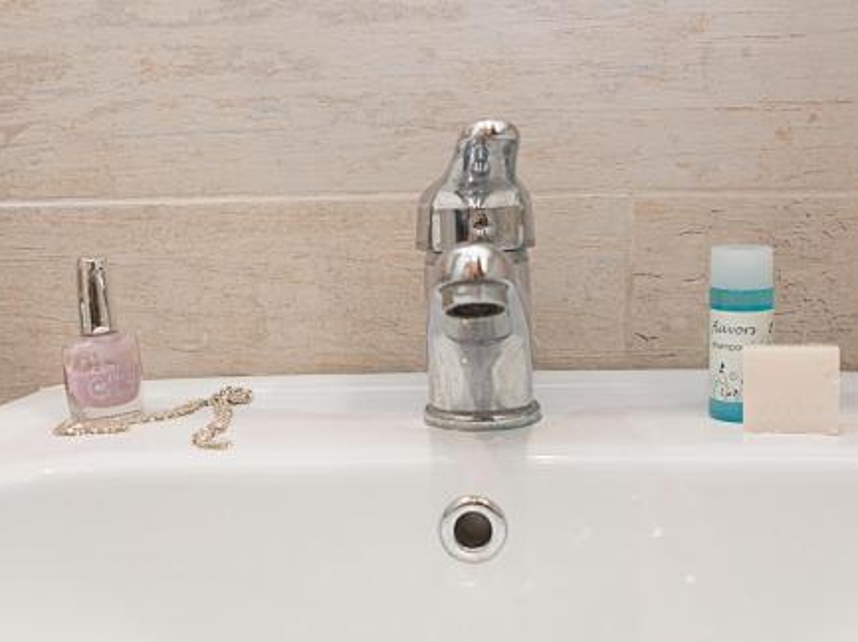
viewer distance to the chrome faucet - 67.8 centimetres
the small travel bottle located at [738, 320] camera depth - 72.0 centimetres
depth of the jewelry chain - 78.0 centimetres
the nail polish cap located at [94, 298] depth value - 75.5 centimetres
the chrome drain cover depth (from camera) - 69.8 centimetres
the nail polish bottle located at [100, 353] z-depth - 75.4 centimetres
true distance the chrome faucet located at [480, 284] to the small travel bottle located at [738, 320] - 11.9 centimetres
